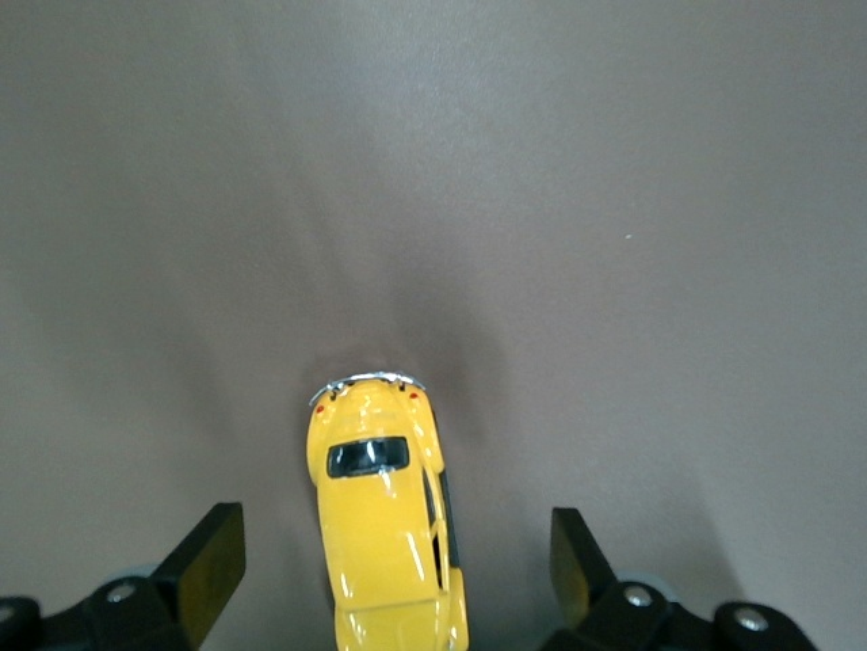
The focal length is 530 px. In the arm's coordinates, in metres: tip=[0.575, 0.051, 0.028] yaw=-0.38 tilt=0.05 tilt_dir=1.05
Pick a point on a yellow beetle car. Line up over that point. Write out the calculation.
Yellow beetle car: at (384, 524)
Spot straight below the gripper: (402, 514)
Error right in the picture ~ -0.005 m
Error up in the picture ~ -0.003 m
Picture right, in the arm's axes = (cos(yaw), sin(yaw)) = (cos(-0.38), sin(-0.38)) = (0.929, -0.371)
Picture up, in the arm's axes = (-sin(yaw), cos(yaw)) = (0.371, 0.929)
Move = error right * picture right + error up * picture up = -0.005 * (0.929, -0.371) + (-0.003) * (0.371, 0.929) = (-0.006, -0.001) m
Target = tip + move = (0.575, 0.051) + (-0.006, -0.001) = (0.569, 0.050) m
Length of the move = sqrt((-0.006)**2 + (-0.001)**2) = 0.006 m
Lined up before moving (within 0.02 m)? 0.006 < 0.02, so yes
